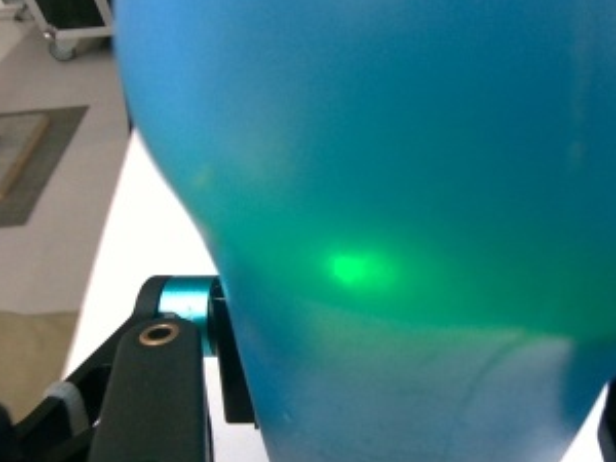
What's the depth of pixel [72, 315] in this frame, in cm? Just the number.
40.2
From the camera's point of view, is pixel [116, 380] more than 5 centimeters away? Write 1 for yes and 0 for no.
1
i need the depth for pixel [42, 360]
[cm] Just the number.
36.3
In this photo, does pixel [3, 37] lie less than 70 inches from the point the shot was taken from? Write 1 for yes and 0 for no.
0
